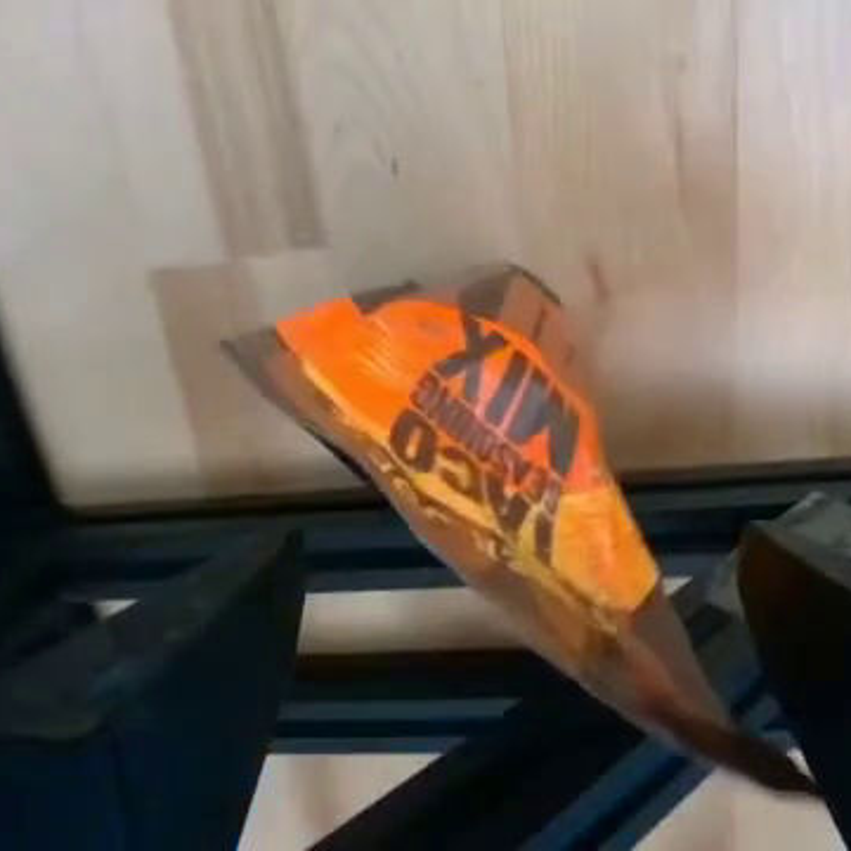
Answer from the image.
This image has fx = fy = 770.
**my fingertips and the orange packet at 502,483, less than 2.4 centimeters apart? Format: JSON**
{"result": true}

